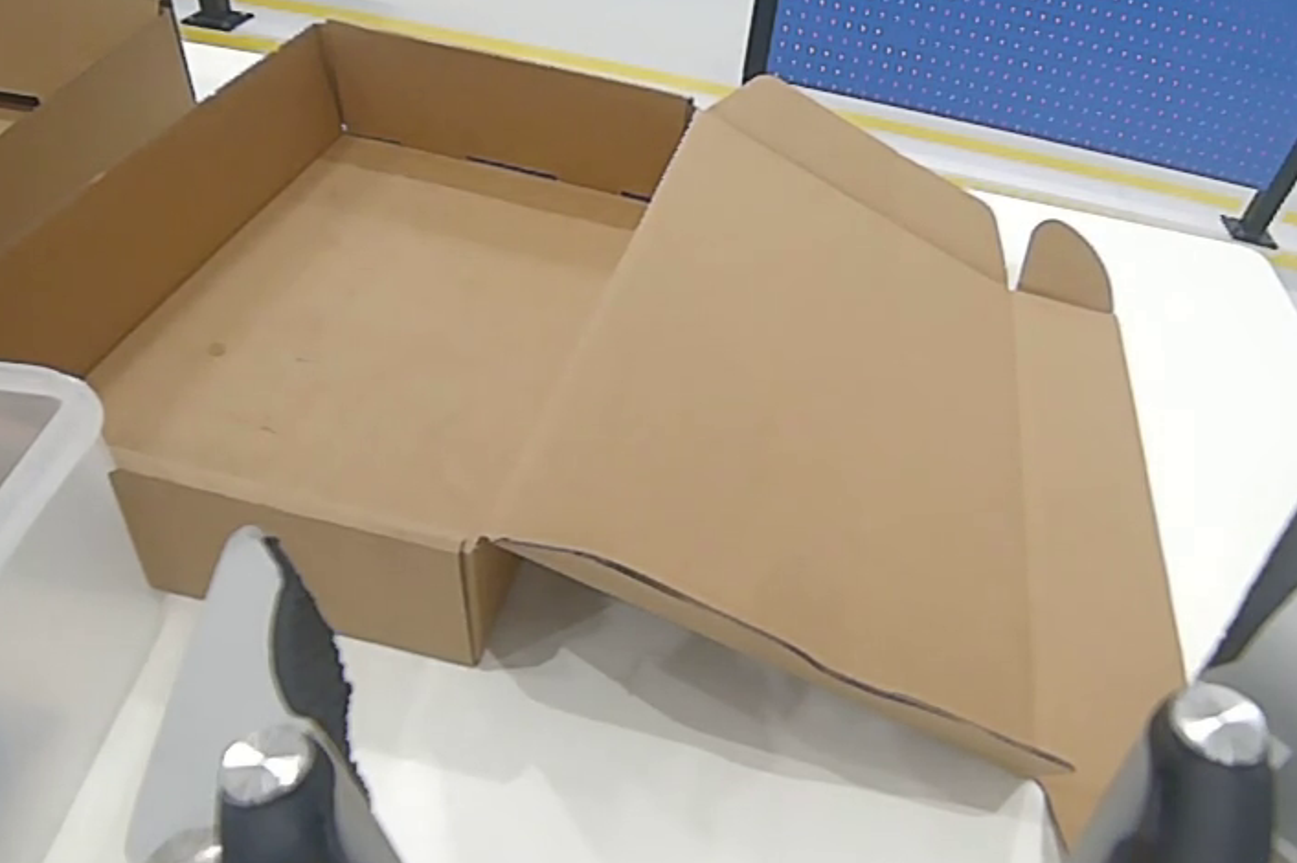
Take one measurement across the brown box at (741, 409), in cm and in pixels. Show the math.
Actual size ~ 48.3 cm
Edges: (44, 217), (1152, 523)
Apparent size = sqrt((1152 - 44)**2 + (523 - 217)**2) = 1149 px
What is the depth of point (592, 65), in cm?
242.6
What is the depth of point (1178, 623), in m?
0.368
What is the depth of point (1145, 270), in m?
0.563
